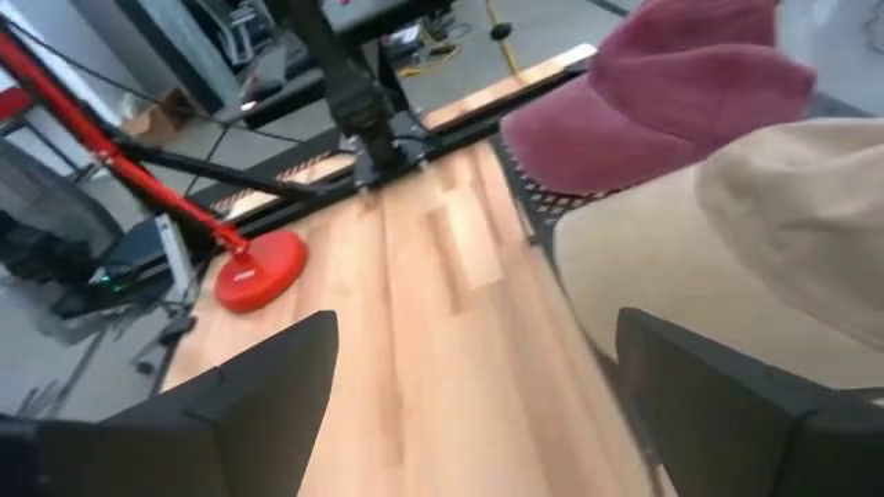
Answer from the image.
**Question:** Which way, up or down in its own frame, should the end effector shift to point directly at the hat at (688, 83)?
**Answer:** up

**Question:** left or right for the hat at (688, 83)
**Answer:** right

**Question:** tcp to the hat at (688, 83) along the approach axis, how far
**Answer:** 21.3 cm

